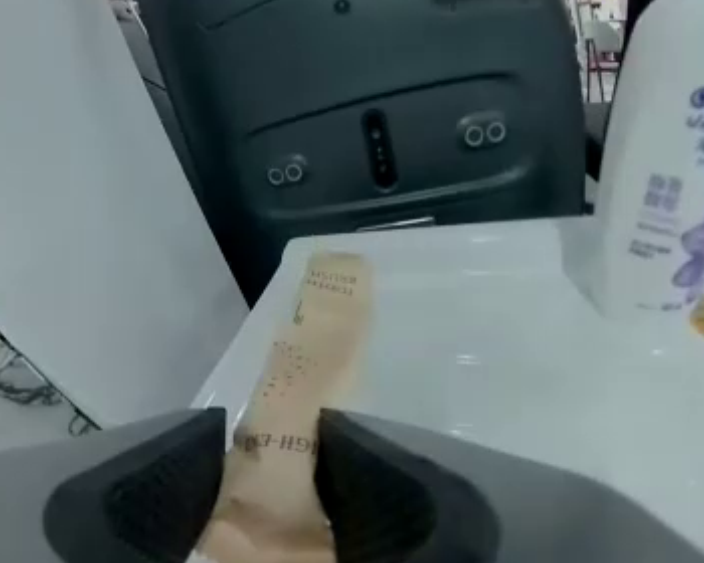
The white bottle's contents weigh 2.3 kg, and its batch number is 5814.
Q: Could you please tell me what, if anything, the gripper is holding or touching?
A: The gripper has a long tan paper packet with dark printing between its fingers.
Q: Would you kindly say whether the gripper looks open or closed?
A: Partly open
Q: How far do you reckon the spot located at (344, 29) is from pixel (3, 117) in centimeters? Answer in a sentence.
A: The straight-line distance between the spot located at (344, 29) and pixel (3, 117) is 32.5 cm.
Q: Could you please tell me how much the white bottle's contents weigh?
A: The white bottle's contents weigh 2.3 kg.
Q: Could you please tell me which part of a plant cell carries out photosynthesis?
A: The chloroplast
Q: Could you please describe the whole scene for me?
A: A gripper with dark fingertips reaches over a glossy white surface, with a long tan printed paper packet between its fingers. A white bottle with purple markings stands on the right, and a large dark grey panel with paired round fittings is behind the surface. A plain pale panel fills the left side, and a red-framed chair is partly visible in the far background.
